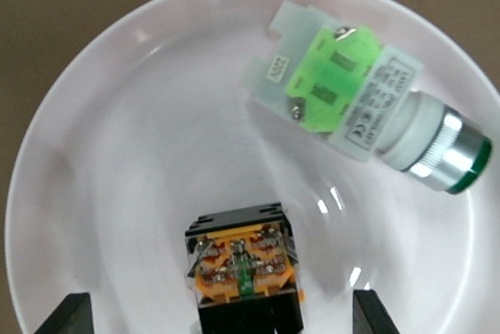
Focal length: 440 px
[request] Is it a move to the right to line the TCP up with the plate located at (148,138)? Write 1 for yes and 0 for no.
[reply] 0
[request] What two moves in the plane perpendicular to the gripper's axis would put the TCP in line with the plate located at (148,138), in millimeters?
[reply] left: 28 mm, up: 59 mm
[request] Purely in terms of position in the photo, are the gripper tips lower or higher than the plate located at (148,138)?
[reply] lower
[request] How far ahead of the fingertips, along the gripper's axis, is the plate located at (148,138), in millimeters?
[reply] 10 mm
